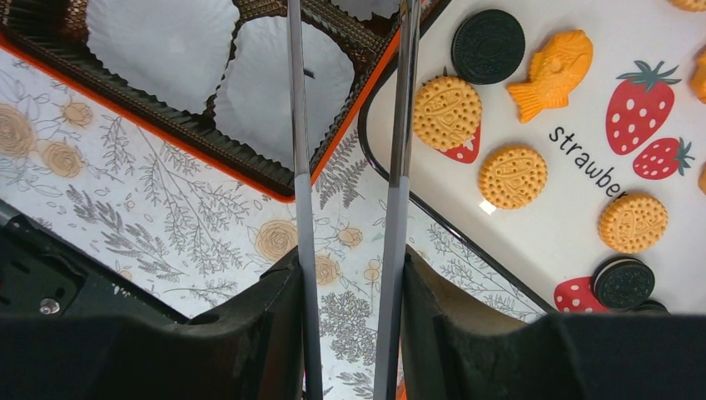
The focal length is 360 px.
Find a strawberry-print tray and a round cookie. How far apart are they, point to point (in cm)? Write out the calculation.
Strawberry-print tray: pixel (618, 143), depth ≈ 26.4 cm
Round cookie: pixel (513, 170), depth ≈ 25.9 cm
Gap in the image plane ≈ 8.4 cm
Depth gap = 26.4 − 25.9 = 0.5 cm
Straight-line distance = √(gap in the image plane² + depth gap²) = √(8.4² + 0.5²) = 8.4 cm
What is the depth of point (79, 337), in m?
0.033
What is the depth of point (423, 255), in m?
0.298
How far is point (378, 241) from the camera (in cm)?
29.3
